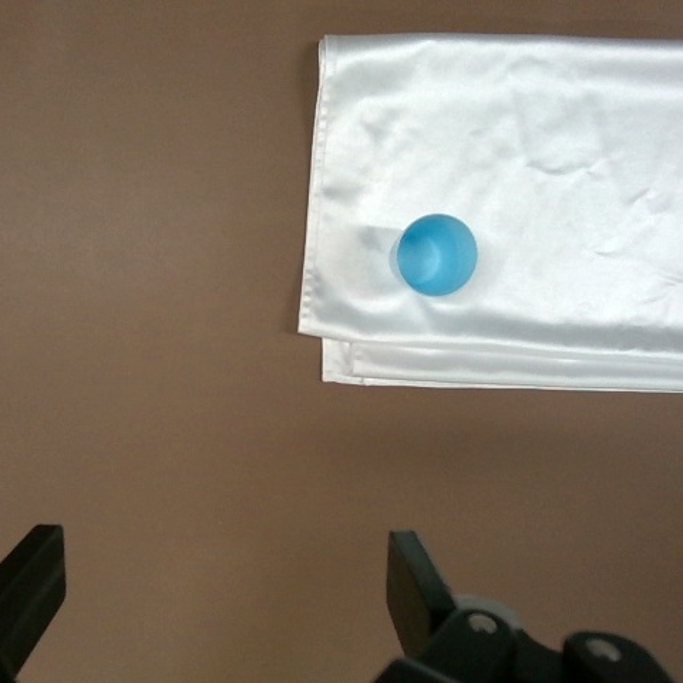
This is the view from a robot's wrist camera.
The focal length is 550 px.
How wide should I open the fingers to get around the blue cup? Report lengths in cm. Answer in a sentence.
For the blue cup, the width is 7.3 centimeters.

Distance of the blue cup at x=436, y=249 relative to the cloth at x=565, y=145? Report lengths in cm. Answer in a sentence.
The vector from the cloth at x=565, y=145 to the blue cup at x=436, y=249 has a length of 20.2 centimeters.

